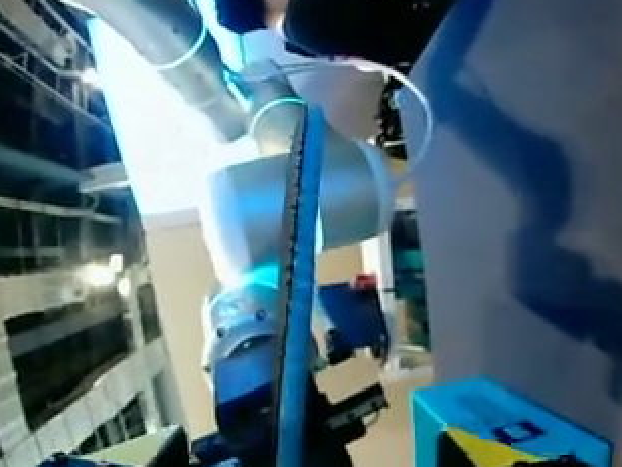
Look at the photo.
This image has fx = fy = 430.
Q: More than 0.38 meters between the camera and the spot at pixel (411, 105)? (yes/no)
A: Yes
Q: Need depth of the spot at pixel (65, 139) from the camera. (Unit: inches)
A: Maybe 216.7 inches.
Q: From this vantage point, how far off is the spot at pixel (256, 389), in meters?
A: Its depth is about 0.240 meters.
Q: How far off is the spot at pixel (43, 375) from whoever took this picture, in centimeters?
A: Roughly 448.5 centimeters.
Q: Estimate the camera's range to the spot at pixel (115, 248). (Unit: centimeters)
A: The depth is 655.0 centimeters.
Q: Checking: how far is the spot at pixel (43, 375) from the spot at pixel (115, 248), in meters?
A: 2.591 meters or so.
